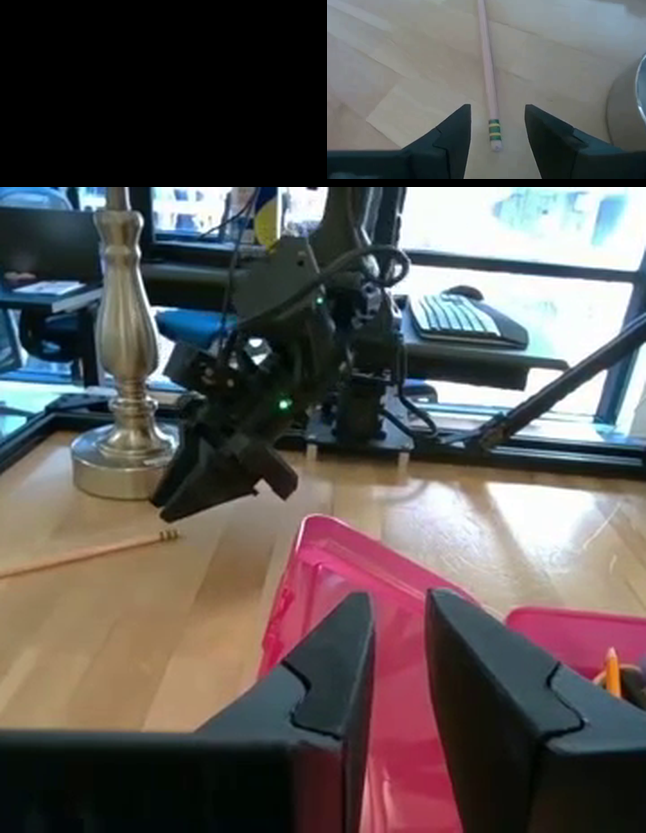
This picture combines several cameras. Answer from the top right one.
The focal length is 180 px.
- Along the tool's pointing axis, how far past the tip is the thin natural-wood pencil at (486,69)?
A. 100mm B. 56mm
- B
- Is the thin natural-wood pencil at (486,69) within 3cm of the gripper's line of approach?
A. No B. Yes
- B
